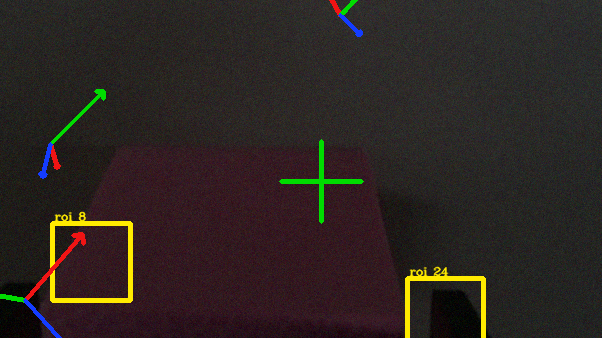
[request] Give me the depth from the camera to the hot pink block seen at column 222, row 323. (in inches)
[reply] 4.1 inches.
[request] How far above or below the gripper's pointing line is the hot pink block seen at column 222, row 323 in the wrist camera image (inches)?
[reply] 1.1 inches up.
